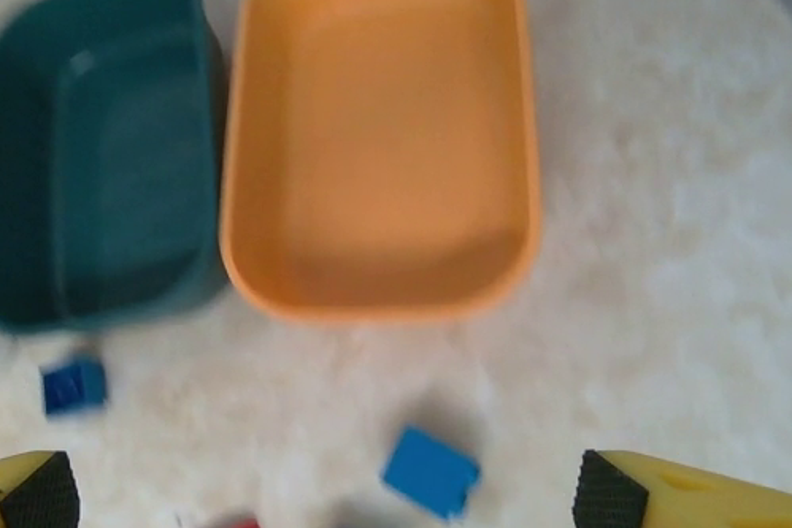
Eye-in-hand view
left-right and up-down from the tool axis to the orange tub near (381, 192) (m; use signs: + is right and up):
(+0.036, -0.066)
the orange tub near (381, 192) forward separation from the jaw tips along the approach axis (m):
0.293
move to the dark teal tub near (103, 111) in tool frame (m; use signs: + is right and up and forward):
(-0.164, -0.040, +0.396)
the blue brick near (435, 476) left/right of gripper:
right
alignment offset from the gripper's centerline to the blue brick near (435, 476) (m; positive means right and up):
(+0.055, -0.163)
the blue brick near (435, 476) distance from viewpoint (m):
0.307
